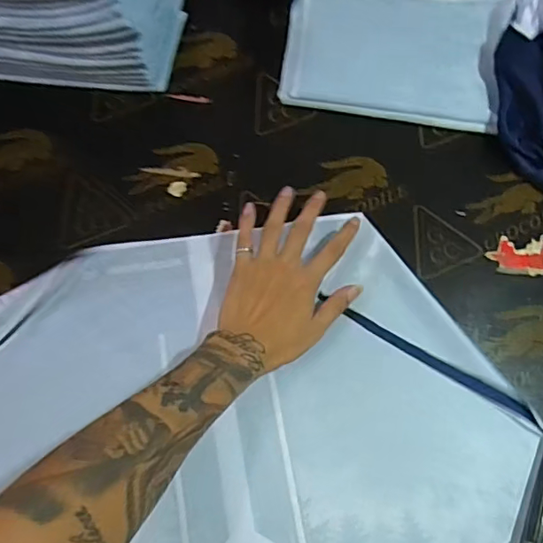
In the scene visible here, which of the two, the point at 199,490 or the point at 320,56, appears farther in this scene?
the point at 320,56

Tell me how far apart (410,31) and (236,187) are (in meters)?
0.308

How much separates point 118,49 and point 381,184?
12.90 inches

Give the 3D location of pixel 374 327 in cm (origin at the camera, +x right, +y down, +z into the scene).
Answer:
(11.0, 6.1, 54.1)

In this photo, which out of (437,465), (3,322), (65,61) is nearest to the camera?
(437,465)

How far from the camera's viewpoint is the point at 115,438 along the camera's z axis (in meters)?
0.349

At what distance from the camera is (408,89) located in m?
0.656

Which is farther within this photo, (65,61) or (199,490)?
(65,61)

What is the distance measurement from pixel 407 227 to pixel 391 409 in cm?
20.8

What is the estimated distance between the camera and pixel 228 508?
478 millimetres

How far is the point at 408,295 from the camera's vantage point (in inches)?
21.73

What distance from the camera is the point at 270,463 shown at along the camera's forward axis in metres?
0.492

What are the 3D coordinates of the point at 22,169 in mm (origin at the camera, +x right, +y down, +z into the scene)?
(-289, -116, 634)

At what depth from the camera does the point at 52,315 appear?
1.830 ft

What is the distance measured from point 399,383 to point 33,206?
0.459 meters

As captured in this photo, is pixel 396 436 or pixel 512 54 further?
pixel 512 54

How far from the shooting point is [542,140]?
580 mm

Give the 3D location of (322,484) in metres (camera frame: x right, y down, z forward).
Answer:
(0.051, 0.208, 0.486)

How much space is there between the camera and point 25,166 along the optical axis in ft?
2.081

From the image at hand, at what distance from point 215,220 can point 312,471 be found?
29.1cm

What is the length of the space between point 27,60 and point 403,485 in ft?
2.067

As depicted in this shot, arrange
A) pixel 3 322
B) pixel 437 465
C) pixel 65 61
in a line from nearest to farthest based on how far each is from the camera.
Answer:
pixel 437 465, pixel 3 322, pixel 65 61

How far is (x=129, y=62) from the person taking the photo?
2.015ft
